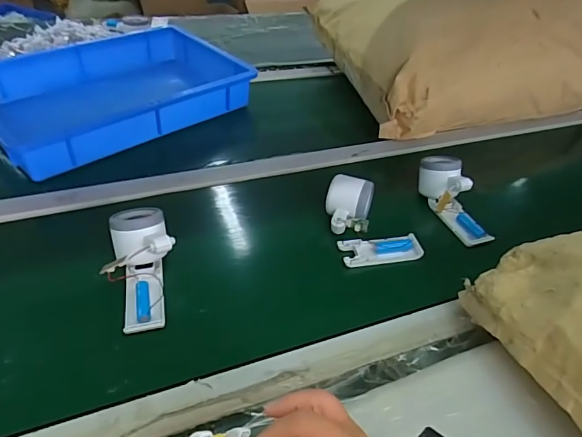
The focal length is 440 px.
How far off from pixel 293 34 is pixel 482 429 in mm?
1106

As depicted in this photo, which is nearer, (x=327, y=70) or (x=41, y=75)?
(x=41, y=75)

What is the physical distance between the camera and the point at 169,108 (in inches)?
28.69

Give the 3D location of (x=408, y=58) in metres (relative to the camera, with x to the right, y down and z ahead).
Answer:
(0.195, -0.264, 0.716)

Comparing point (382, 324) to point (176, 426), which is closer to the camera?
point (176, 426)

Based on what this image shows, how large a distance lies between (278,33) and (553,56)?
711 mm

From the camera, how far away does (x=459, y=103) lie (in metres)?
0.735

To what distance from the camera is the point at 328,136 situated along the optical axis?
2.609 feet

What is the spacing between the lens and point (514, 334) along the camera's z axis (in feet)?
1.318

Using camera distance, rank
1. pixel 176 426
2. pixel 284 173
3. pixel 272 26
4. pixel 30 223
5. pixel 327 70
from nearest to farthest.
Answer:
pixel 176 426
pixel 284 173
pixel 30 223
pixel 327 70
pixel 272 26

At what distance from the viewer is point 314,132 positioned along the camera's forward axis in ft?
2.674

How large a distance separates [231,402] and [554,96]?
30.71 inches

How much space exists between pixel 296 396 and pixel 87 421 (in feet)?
0.661

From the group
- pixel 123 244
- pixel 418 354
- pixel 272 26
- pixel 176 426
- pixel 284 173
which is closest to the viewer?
pixel 176 426

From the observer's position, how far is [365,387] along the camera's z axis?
413 millimetres

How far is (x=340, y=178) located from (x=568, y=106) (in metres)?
0.560

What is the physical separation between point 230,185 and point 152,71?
1.382ft

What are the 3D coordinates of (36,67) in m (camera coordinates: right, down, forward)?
(-0.450, -0.268, 0.797)

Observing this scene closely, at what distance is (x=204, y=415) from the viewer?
1.276 ft

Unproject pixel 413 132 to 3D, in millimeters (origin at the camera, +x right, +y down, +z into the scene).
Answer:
(208, -145, 734)

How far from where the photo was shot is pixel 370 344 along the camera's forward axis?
0.450 metres

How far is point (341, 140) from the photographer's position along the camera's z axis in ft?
2.538
